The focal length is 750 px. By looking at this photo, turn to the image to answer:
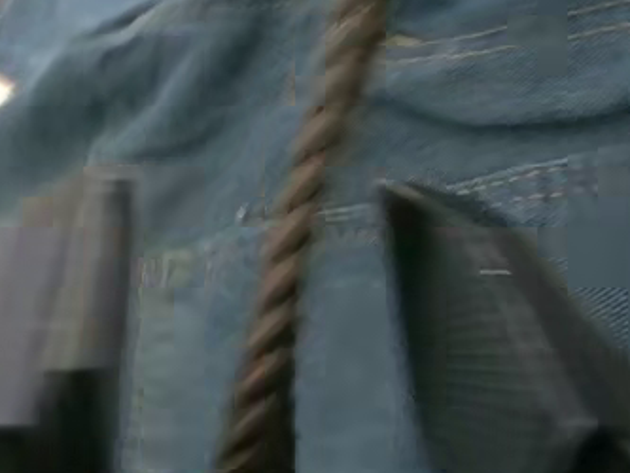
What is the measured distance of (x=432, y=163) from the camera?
201 mm

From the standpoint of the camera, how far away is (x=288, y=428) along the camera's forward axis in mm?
81

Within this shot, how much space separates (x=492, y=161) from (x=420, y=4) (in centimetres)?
6.0

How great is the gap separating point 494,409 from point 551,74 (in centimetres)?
13.3

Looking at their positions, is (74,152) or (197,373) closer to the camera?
(197,373)

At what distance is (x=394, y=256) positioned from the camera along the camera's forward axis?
99 mm

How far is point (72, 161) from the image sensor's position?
0.321 m

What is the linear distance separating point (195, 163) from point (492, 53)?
0.368 feet

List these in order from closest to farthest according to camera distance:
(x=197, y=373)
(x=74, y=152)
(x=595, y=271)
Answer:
1. (x=595, y=271)
2. (x=197, y=373)
3. (x=74, y=152)

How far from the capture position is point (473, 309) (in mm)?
76

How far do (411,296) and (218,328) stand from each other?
145 mm

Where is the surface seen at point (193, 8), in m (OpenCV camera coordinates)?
(-0.048, -0.091, 0.288)

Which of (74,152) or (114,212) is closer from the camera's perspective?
(114,212)

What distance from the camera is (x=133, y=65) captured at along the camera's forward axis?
11.87 inches

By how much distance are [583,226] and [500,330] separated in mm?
107

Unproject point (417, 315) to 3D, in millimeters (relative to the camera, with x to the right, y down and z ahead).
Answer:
(12, 9, 91)

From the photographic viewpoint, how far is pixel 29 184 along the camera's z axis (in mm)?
340

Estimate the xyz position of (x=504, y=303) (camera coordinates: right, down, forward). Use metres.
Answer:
(0.017, 0.006, 0.071)

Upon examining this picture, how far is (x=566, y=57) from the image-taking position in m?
0.184

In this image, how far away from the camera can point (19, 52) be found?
1.318 ft

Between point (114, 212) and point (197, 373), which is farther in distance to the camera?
point (197, 373)

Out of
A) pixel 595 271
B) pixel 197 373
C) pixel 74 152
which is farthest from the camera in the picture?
pixel 74 152
